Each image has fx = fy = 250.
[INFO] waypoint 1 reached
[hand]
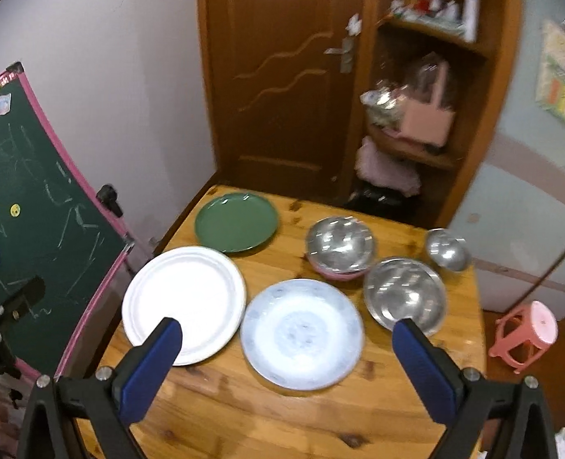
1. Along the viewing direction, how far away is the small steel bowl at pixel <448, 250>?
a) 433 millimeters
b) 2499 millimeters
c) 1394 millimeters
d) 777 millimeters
a
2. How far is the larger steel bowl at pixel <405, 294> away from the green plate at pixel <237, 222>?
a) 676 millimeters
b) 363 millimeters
b
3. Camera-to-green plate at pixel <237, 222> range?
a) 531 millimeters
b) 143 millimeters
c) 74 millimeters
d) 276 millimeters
a
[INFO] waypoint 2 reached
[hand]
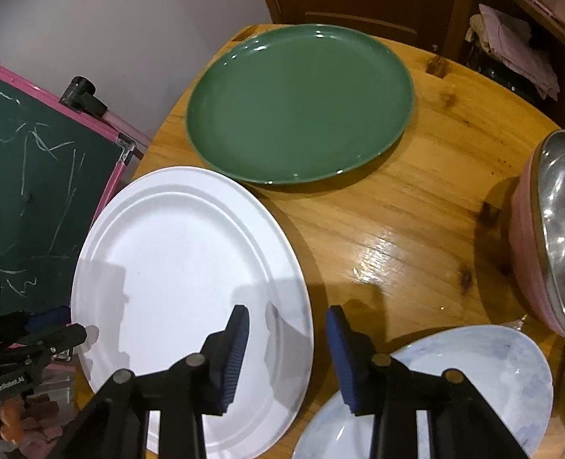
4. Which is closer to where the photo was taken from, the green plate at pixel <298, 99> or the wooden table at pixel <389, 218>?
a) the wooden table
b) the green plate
a
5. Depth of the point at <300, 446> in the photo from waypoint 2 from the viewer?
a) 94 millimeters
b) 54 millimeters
a
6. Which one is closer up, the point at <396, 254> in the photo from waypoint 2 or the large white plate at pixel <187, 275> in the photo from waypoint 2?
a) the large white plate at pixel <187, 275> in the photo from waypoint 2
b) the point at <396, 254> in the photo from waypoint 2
b
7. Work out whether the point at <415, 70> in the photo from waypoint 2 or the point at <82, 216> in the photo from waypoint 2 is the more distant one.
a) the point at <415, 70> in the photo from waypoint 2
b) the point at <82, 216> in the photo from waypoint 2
b
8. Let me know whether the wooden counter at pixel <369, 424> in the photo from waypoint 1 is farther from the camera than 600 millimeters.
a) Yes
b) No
b
